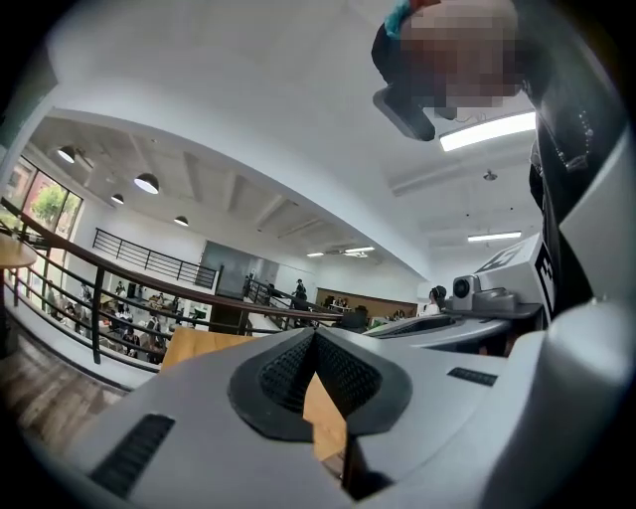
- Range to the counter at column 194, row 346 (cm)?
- It's 61 centimetres away.
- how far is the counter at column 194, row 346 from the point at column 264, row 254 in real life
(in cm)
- Best guess: 628 centimetres.
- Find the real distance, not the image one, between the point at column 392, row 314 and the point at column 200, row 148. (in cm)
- Straight line: 577 centimetres.
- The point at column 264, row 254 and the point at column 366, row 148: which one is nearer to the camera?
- The point at column 366, row 148 is the nearer one.
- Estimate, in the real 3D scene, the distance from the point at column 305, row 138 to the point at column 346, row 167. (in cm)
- Best guess: 71 centimetres.
